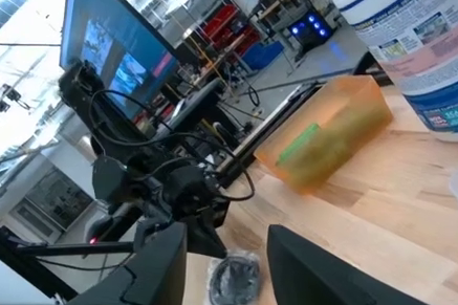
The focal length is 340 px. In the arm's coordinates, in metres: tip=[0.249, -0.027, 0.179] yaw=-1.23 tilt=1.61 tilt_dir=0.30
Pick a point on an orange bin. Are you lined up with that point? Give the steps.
Orange bin: pixel (345, 115)
Where the gripper would land if it went straight down: below the image
Error right in the image ≈ 0.137 m
Error up in the image ≈ 0.366 m
Image right, in the arm's axes = (cos(yaw), sin(yaw)) = (cos(-1.23), sin(-1.23)) = (0.334, -0.942)
Image up, in the arm's axes = (-sin(yaw), cos(yaw)) = (0.942, 0.334)
Move = error right × image right + error up × image up = 0.137 × (0.334, -0.942) + 0.366 × (0.942, 0.334) = (0.391, -0.007) m
Goal = tip + move = (0.249, -0.027) + (0.391, -0.007) = (0.640, -0.034) m
Distance to move = √(0.391² + (-0.007)²) = 0.391 m
Lined up (within 0.02 m)? 0.391 ≥ 0.02, so no
